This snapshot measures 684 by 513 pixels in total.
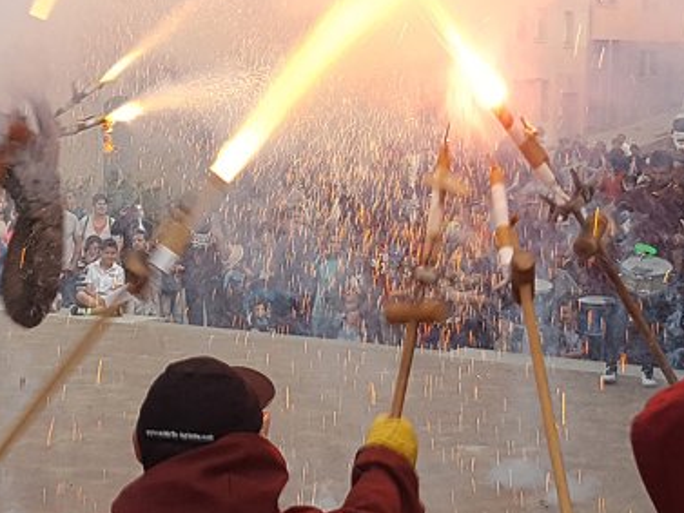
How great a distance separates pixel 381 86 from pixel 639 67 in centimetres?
253

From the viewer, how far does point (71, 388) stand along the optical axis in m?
7.61

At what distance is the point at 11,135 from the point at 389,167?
26.8 ft

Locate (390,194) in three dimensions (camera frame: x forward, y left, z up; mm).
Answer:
(11436, -449, 575)

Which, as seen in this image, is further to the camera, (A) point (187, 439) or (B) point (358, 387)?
(B) point (358, 387)

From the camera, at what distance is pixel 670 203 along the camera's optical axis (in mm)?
8620

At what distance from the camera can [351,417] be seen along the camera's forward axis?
22.8 feet

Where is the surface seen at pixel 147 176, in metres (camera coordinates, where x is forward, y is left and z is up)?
(12.43, 2.00, 0.82)

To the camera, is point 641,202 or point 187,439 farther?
point 641,202

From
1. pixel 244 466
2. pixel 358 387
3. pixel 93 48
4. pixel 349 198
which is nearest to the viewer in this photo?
pixel 244 466

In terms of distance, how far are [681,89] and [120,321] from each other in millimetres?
5477

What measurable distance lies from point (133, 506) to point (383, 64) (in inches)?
407

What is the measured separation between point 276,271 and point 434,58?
7.78 ft

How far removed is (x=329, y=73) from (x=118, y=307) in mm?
9672

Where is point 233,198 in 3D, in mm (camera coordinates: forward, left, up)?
(11873, 1064, 567)

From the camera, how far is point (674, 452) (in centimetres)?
161

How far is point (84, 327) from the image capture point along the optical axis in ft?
35.1

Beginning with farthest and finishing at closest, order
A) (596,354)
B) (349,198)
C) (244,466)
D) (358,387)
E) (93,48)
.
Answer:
1. (349,198)
2. (596,354)
3. (358,387)
4. (93,48)
5. (244,466)

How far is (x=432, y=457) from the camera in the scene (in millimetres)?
6103

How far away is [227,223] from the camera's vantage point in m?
11.5

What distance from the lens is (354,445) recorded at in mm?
6337

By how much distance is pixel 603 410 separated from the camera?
7438 millimetres

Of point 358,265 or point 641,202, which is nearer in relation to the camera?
point 641,202
